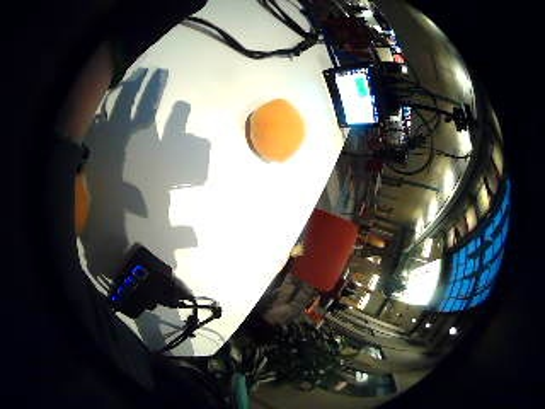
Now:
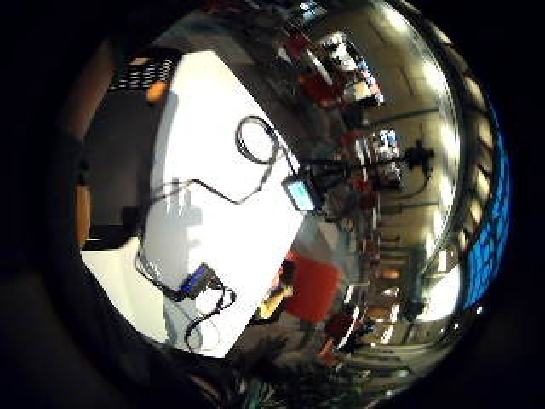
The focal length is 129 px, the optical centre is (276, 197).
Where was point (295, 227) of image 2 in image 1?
[335, 156]
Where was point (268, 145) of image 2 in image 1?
[306, 23]
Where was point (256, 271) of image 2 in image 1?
[274, 221]
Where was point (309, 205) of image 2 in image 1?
[368, 114]
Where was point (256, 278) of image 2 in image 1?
[272, 235]
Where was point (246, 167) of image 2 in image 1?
[274, 22]
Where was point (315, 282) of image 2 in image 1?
[330, 240]
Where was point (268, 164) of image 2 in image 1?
[308, 37]
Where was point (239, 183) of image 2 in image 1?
[259, 32]
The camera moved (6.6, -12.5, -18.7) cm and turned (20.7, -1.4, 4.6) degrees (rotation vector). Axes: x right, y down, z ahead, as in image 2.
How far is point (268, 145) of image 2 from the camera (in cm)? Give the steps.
Same point in image 1: (306, 23)
Lens distortion: too large to triangulate
Depth ~ 40.7 cm
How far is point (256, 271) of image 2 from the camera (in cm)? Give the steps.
Same point in image 1: (274, 221)
Lens distortion: too large to triangulate
Depth ~ 34.1 cm
